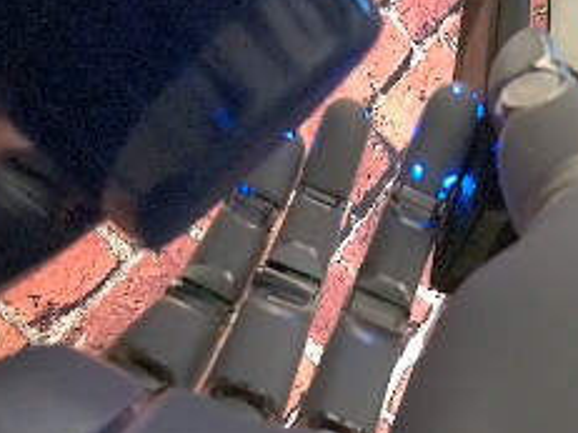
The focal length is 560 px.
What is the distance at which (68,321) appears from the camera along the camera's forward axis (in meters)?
0.478

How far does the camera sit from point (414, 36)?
737 millimetres

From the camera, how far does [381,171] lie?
2.126 feet

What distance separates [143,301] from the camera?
1.656 feet

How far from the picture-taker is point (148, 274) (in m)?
0.514
